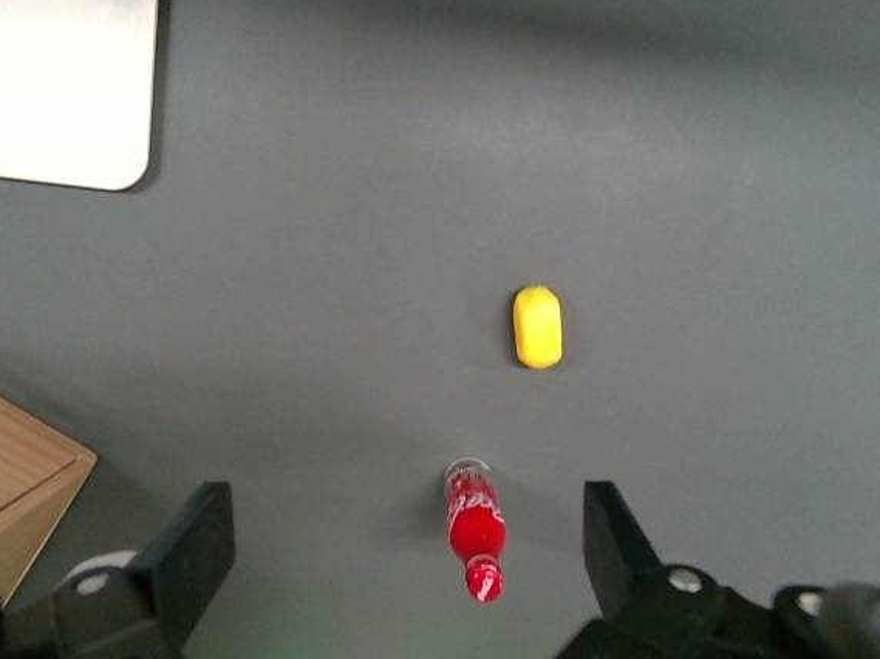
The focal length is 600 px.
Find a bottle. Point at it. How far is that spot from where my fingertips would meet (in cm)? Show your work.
Where the fingertips would meet: pixel (401, 493), depth ≈ 15.5 cm
Bottle: pixel (478, 531), depth ≈ 50.4 cm
Ahead = object depth - fingertip depth = 50.4 - 15.5 = 34.9 cm
Right of the fingertips ≈ 4.3 cm
Down from the fingertips ≈ 15.3 cm
Distance = √(ahead² + right² + down²) = √(34.9² + 4.3² + 15.3²) = 38.3 cm
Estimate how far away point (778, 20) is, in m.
0.594
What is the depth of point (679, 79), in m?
0.597
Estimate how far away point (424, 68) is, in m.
0.586
